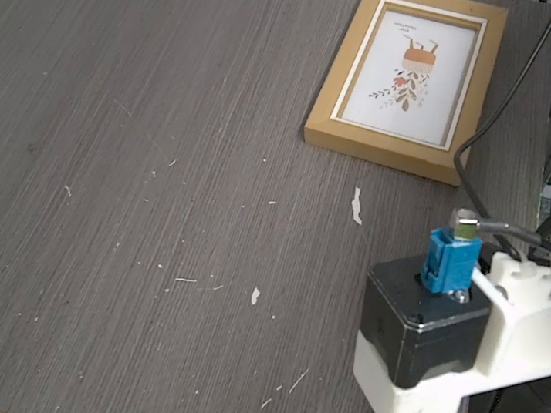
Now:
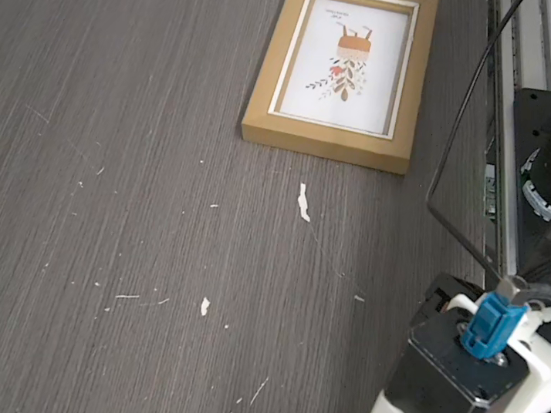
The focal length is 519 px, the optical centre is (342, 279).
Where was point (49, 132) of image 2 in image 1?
[130, 125]
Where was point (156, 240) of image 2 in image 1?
[216, 230]
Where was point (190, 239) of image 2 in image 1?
[247, 232]
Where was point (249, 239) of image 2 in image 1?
[302, 237]
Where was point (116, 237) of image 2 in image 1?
[181, 225]
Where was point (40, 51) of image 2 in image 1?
[129, 51]
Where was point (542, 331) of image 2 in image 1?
moved
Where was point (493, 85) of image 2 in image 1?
out of view
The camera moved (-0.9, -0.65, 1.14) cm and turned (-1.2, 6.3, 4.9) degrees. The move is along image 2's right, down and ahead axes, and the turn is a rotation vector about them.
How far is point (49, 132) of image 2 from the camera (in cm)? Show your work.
In image 1: (130, 125)
Lens distortion: small, but non-square pixels can throw off triangulation
Depth ≈ 43.0 cm
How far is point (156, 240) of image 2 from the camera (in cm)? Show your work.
In image 1: (216, 230)
Lens distortion: small
With the camera's turn undone = (216, 230) rotated by (1.2, -6.3, -4.9) degrees = (149, 231)
Shift in y = 231 - 240 = -9 px, too small to triangulate
Depth ≈ 39.6 cm
